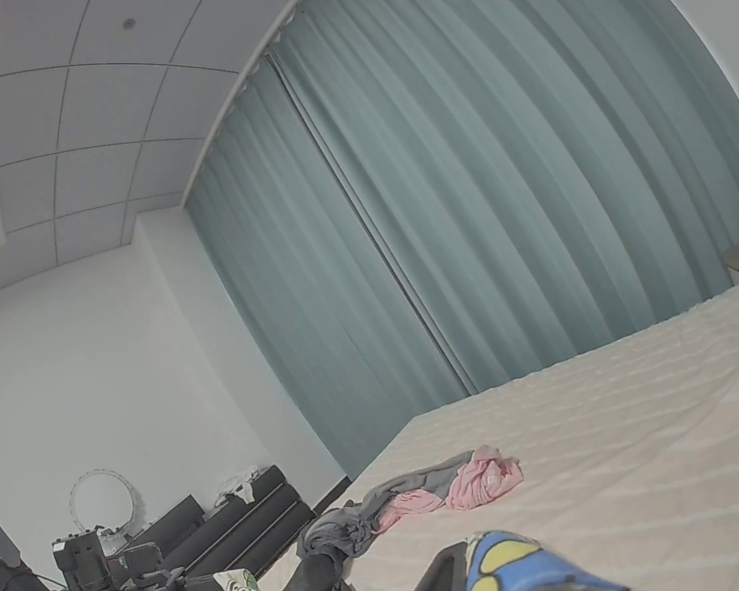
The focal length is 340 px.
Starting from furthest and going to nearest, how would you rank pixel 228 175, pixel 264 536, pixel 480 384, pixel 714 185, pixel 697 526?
pixel 228 175, pixel 264 536, pixel 480 384, pixel 714 185, pixel 697 526

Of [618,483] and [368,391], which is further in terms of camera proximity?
[368,391]

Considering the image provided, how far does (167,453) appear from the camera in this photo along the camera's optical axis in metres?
2.362

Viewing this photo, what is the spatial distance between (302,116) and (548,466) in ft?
7.135

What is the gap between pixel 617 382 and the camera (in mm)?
723

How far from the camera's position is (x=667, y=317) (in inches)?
41.42

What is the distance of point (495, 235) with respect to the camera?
4.831ft

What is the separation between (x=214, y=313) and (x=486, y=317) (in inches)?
88.23

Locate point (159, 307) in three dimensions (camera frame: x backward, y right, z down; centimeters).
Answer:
(-288.2, -184.4, 4.1)

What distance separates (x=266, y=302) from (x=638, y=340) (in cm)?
244.3

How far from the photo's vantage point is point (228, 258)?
2.861 m

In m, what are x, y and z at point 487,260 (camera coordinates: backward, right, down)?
(-1.522, 0.534, -0.173)

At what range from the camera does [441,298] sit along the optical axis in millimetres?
1725

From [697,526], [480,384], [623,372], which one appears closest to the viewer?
[697,526]

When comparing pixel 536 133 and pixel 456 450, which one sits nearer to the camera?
pixel 456 450

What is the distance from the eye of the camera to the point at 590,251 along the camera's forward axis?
1222 mm

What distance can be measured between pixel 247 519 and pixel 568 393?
2.378 m

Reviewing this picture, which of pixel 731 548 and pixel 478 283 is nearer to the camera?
pixel 731 548

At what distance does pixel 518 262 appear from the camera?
143.1 cm

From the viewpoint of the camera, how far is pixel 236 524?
209.8 centimetres

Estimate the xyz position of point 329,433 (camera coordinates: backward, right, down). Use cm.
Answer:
(-265.6, -36.4, 109.8)

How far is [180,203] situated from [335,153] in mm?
1938

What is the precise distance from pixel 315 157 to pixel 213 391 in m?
1.923
